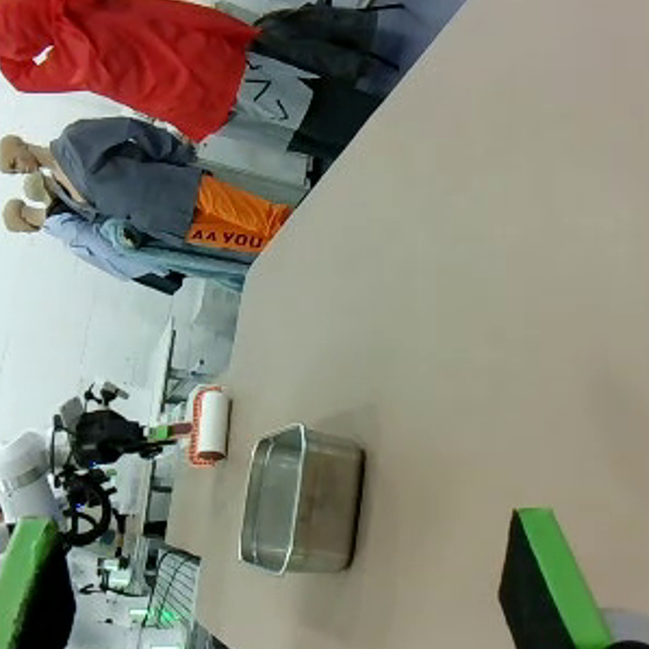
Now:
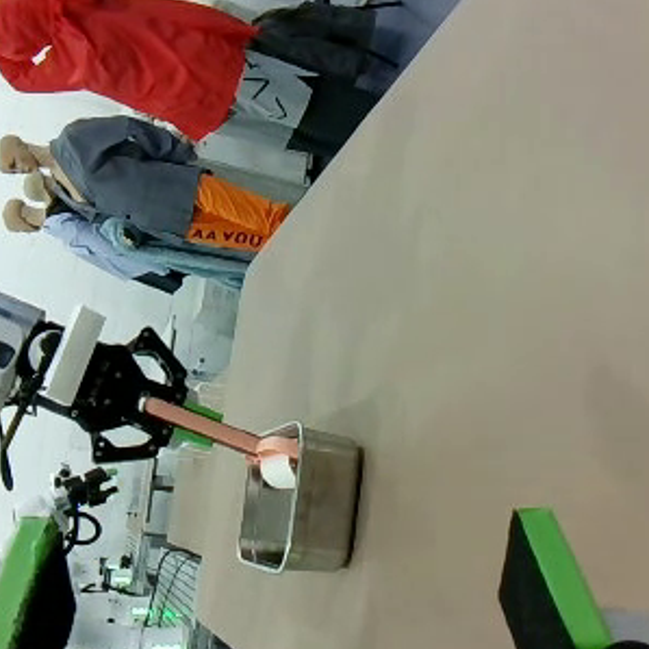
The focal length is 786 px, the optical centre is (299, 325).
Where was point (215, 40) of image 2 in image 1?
[217, 41]
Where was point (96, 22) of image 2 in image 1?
[98, 23]
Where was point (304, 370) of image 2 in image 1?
[306, 371]
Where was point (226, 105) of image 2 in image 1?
[227, 106]
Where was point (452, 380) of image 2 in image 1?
[454, 383]
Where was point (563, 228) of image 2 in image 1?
[565, 232]
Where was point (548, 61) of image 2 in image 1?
[551, 65]
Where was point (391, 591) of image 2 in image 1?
[392, 593]
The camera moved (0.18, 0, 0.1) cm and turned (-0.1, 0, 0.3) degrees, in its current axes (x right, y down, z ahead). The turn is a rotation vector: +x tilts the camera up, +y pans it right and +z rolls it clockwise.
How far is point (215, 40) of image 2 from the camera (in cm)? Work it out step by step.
Same point in image 1: (217, 41)
Lens distortion: too large to triangulate
Estimated depth: about 245.1 cm
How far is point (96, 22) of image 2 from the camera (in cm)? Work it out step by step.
Same point in image 1: (98, 23)
Lens distortion: too large to triangulate
Estimated depth: about 232.3 cm
